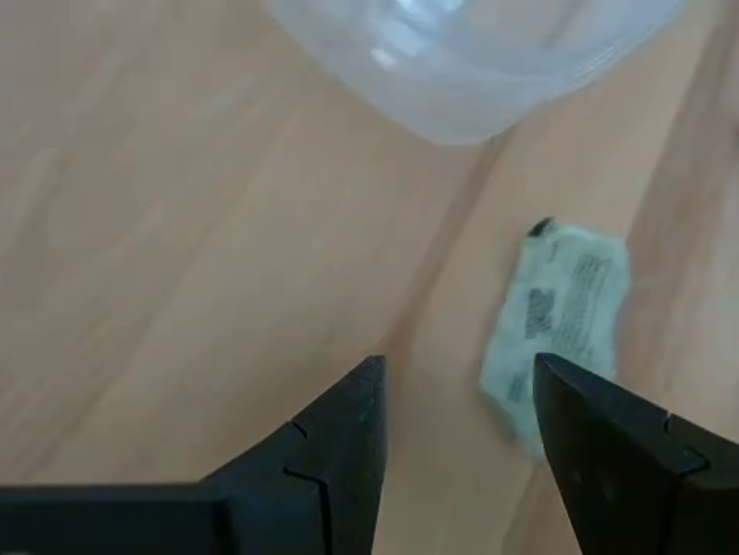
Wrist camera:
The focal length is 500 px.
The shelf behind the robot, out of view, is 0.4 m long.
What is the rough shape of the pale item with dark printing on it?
Roughly rectangular
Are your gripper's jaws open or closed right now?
Open
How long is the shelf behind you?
0.4 m
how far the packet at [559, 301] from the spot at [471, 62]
7.2 cm
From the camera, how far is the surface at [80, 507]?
3.7 cm
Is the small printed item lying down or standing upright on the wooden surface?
Lying down
